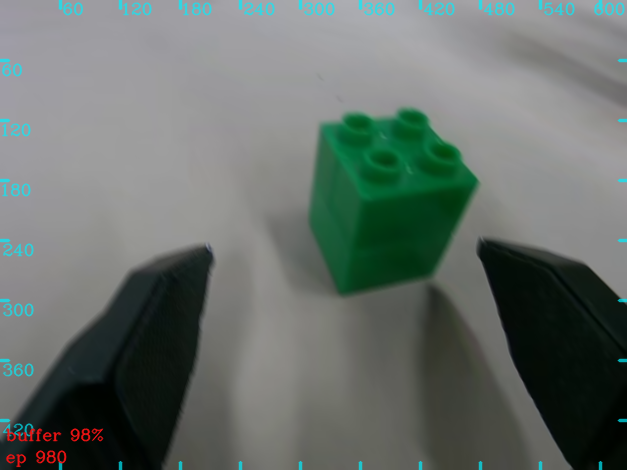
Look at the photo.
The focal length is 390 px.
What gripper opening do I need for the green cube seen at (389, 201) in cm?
5.0
